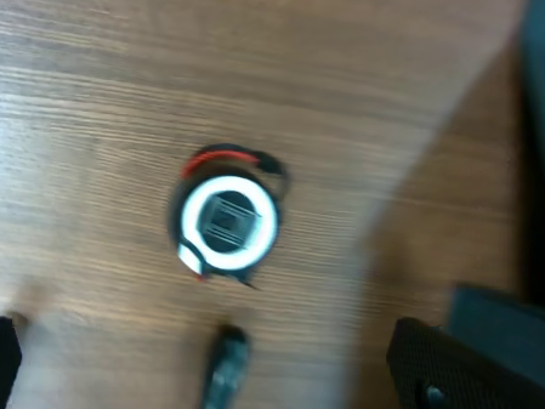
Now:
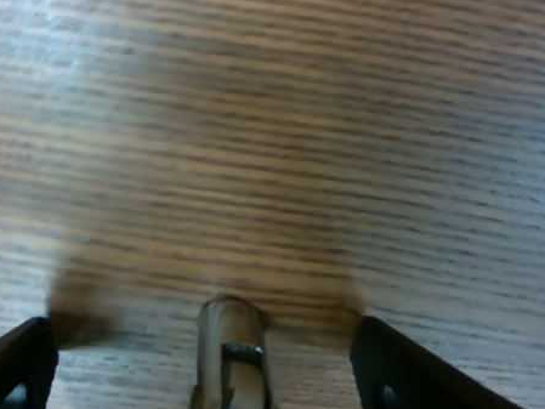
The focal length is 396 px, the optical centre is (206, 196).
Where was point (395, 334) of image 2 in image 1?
on the gripper
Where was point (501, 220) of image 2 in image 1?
[132, 274]
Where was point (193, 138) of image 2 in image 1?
out of view
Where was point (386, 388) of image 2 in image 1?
on the gripper
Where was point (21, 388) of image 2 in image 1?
on the gripper
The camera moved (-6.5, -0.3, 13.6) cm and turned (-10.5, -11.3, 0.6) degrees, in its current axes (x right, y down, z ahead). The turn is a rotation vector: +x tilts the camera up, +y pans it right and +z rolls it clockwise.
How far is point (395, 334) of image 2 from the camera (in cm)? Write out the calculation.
In image 1: it moves with the camera, so can't triangulate
Depth by eye ≈ 8.1 cm
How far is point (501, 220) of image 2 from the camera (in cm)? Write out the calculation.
In image 1: (132, 274)
Lens distortion: small
Corrected for the turn = (132, 274) rotated by (10.5, 11.3, -0.6) degrees = (212, 200)
Disparity in x = 212 - 501 = -289 px
Pixels from centre = 212 - 206 = 6 px
Depth = (focal length · move right - pixels from centre · move ahead) / disparity = (396 · (-6.5) - 6 · 13.6) / (-289) = (-2574 - 81.6) / (-289) = -2655.6 / (-289) = 9.2 cm
